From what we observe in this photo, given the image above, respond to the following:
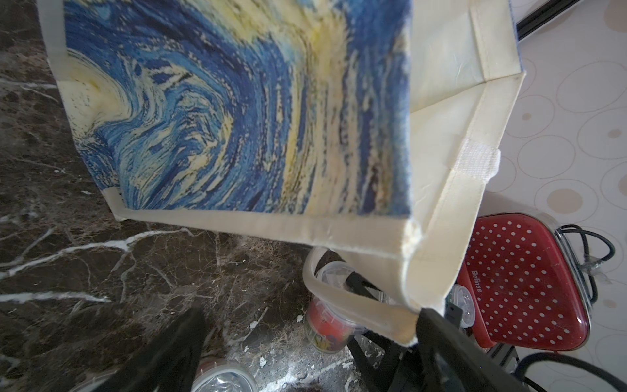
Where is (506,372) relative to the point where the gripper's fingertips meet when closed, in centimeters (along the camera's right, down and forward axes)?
(5.6, -0.3, -3.3)

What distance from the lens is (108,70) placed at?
6.51 inches

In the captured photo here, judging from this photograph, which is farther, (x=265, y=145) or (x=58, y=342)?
(x=58, y=342)

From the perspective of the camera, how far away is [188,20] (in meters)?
0.093

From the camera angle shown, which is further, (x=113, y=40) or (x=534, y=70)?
(x=534, y=70)

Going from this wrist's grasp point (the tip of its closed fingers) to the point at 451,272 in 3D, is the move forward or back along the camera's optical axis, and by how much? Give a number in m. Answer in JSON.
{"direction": "forward", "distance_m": 0.056}

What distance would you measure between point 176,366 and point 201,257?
19.0 cm

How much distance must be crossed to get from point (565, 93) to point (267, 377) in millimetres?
860

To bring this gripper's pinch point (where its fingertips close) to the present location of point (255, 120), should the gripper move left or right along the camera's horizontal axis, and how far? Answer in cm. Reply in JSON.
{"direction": "left", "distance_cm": 2.4}

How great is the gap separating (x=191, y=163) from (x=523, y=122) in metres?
0.827

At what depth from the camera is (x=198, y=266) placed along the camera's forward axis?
0.804 feet

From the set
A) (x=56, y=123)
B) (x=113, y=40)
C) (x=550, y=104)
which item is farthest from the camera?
(x=550, y=104)

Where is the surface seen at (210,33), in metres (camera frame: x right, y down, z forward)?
(-0.042, -0.064, 0.092)

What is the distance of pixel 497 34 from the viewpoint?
0.700ft

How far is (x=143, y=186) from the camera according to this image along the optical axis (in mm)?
176

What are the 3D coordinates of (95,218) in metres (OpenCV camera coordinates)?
(-0.206, 0.020, 0.210)

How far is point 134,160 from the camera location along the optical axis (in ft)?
0.589

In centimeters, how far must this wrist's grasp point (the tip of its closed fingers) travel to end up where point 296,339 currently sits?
22.6

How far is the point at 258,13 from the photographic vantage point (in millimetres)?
76

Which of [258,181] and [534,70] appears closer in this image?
[258,181]

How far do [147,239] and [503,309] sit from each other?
0.641 meters

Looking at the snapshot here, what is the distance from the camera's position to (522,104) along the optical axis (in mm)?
606

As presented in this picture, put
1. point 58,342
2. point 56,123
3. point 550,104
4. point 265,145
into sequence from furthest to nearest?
point 550,104, point 56,123, point 58,342, point 265,145

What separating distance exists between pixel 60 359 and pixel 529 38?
104.0 centimetres

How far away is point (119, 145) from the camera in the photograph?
0.188 metres

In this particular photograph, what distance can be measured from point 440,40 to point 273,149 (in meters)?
0.265

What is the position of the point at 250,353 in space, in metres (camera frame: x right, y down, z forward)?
(-0.068, 0.169, 0.250)
